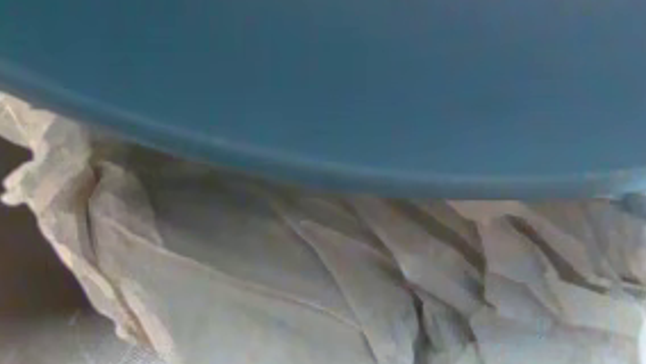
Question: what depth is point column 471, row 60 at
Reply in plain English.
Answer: From the viewpoint of this photo, point column 471, row 60 is 7.8 centimetres away.

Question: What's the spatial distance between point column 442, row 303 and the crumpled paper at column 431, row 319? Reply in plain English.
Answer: distance from point column 442, row 303 to the crumpled paper at column 431, row 319 is roughly 0.2 centimetres

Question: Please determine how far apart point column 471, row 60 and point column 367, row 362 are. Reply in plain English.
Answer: The distance of point column 471, row 60 from point column 367, row 362 is about 3.3 centimetres.

